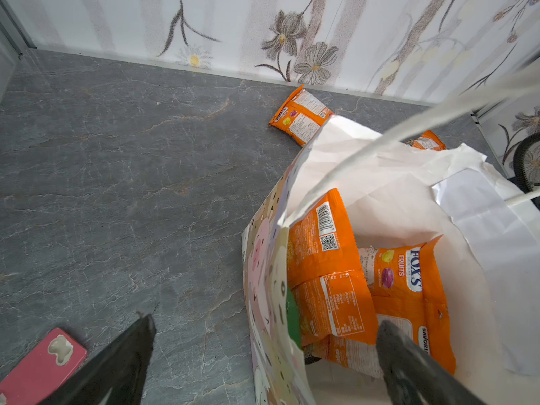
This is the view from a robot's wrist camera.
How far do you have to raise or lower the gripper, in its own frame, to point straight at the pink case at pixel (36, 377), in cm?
Shift 18.0 centimetres down.

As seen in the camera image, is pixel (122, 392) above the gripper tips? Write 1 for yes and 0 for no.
0.

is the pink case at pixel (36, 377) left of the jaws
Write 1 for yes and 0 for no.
1

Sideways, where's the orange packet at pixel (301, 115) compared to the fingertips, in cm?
I'd say 8.1 centimetres right.

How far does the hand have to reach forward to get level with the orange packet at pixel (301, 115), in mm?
428 millimetres along the approach axis.

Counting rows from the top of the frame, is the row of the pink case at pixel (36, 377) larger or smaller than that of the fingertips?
The row number is larger for the pink case at pixel (36, 377).

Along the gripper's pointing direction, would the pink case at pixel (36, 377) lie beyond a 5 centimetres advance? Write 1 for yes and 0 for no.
1

